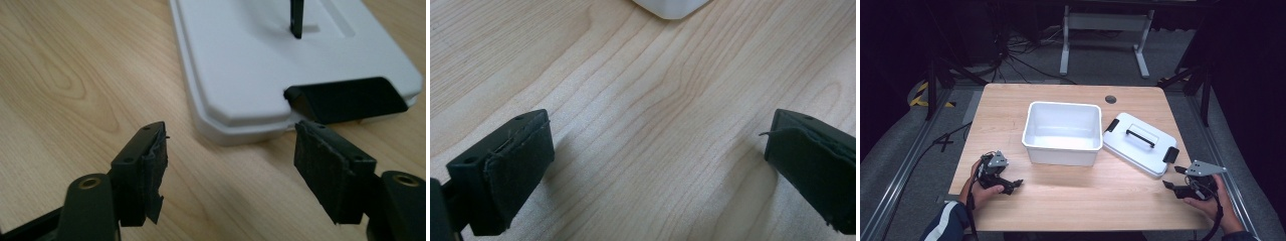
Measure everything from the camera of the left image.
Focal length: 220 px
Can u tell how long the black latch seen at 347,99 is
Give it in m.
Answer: about 0.069m
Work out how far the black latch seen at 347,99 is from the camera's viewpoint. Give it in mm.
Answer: about 131mm
